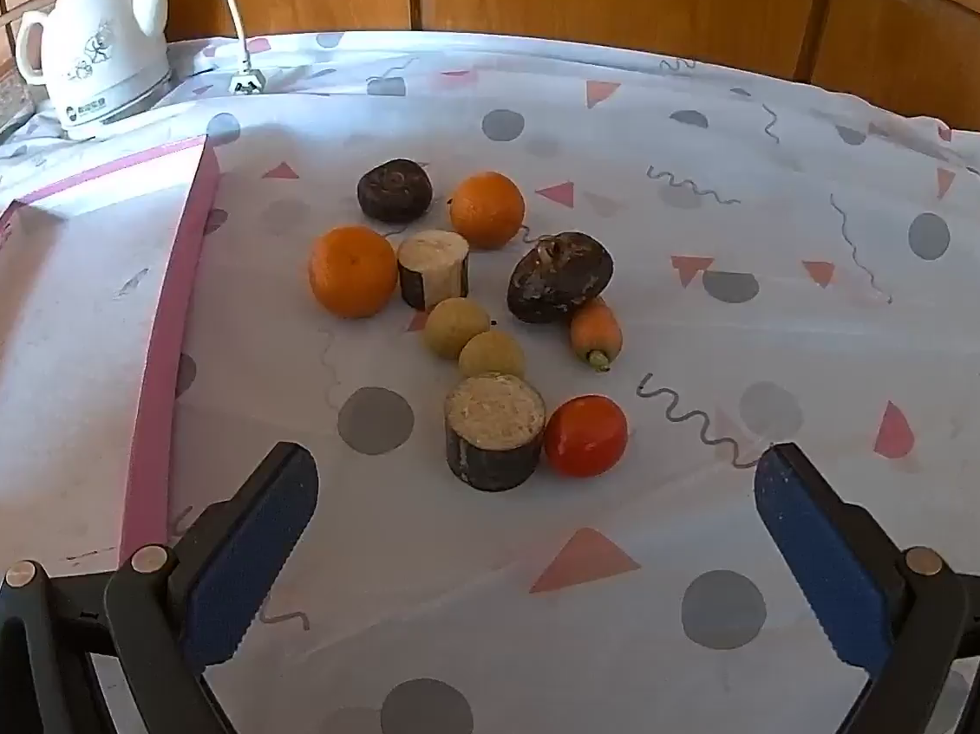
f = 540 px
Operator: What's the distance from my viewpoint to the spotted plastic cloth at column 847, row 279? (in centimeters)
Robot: The depth is 27.8 cm.
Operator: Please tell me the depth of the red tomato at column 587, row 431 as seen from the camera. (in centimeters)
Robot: Close to 17.4 cm.
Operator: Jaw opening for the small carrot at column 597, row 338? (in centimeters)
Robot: I'd estimate 2.2 cm.
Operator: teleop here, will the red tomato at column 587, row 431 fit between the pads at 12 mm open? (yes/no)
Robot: no
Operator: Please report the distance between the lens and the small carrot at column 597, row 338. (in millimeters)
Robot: Close to 217 mm.
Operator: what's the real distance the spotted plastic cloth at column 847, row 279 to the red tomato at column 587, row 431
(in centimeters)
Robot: Around 20.4 cm, point to point.
